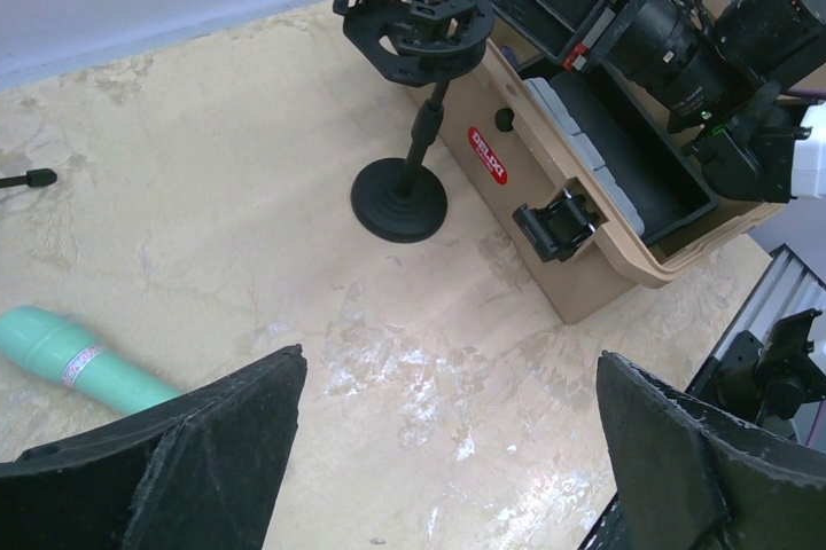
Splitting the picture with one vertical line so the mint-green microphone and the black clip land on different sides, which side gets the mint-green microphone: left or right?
left

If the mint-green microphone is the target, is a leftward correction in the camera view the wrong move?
no

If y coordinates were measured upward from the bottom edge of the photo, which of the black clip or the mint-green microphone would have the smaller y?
the mint-green microphone

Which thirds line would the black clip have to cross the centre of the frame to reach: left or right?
left

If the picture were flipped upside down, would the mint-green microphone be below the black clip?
no

